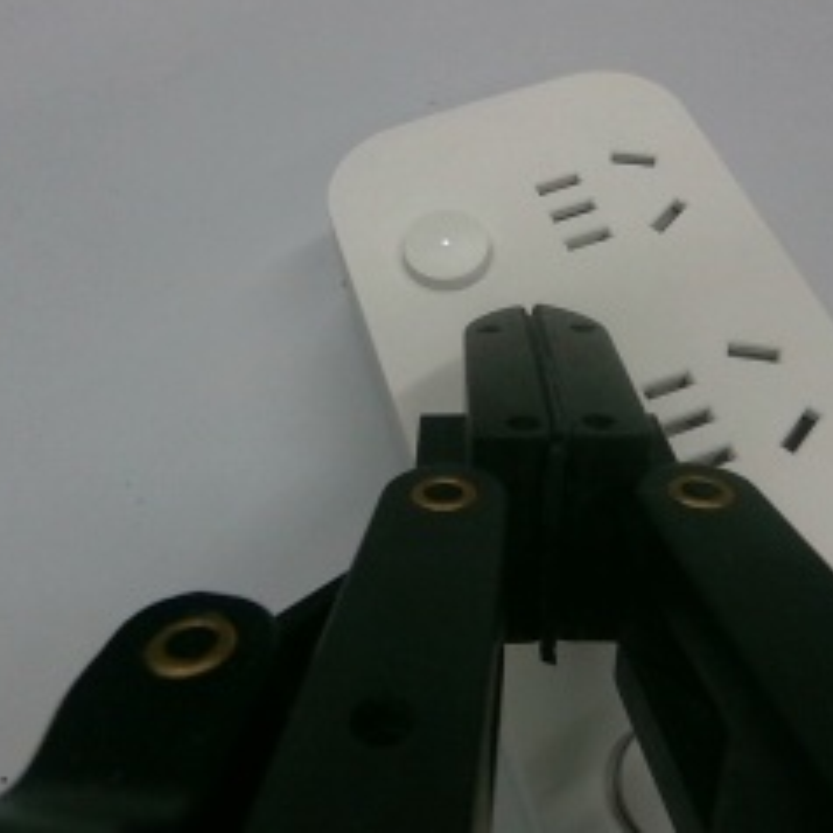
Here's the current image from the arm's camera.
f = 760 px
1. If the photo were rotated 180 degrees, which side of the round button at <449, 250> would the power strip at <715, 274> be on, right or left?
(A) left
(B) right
A
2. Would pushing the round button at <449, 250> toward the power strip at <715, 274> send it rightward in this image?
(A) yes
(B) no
A
